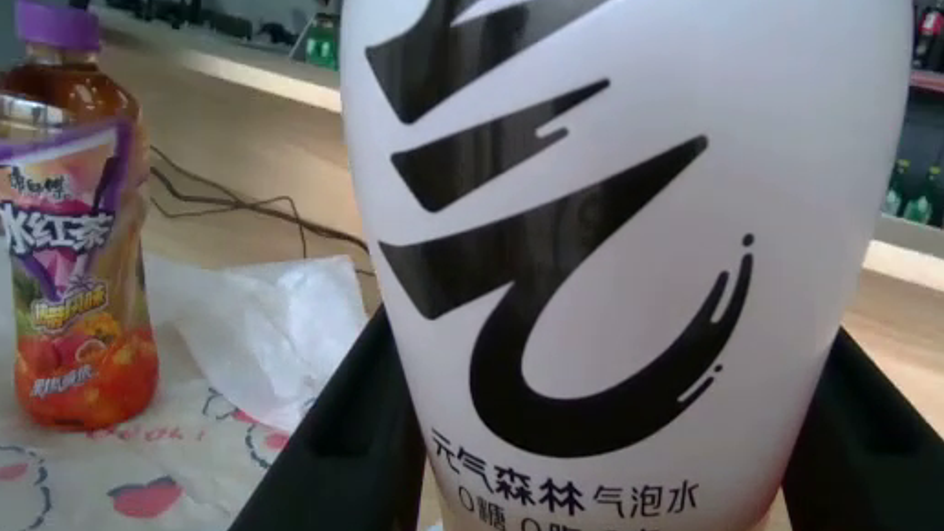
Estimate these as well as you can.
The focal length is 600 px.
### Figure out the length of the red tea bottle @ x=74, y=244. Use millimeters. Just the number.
216

